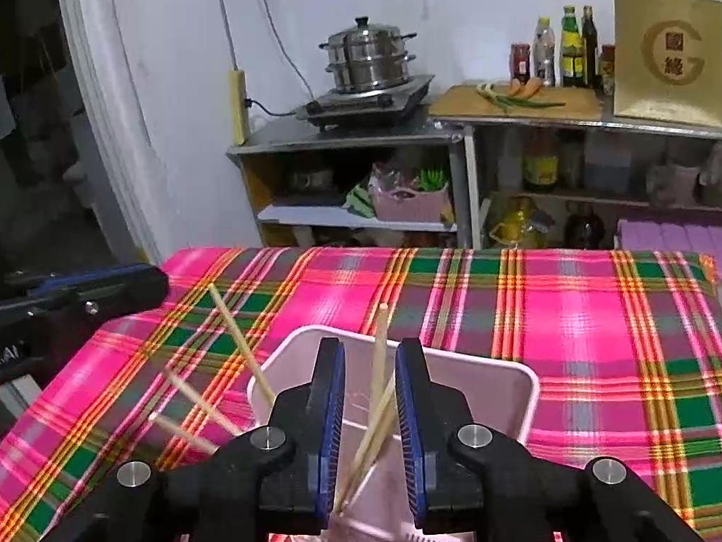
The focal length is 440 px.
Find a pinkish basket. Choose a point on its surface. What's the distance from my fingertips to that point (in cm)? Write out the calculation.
Where the fingertips would meet: at (370, 363), depth: about 12.9 cm
Pinkish basket: at (414, 206), depth: about 122.1 cm
Ahead = object depth - fingertip depth = 122.1 - 12.9 = 109.2 cm
Right of the fingertips: about 13.3 cm
Down from the fingertips: about -13.8 cm
Straight-line distance = sqrt(ahead^2 + right^2 + down^2) = sqrt(109.2^2 + 13.3^2 + (-13.8)^2) = 110.9 cm
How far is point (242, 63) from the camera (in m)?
1.319
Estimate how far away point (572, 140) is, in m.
1.250
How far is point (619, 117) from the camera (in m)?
0.906
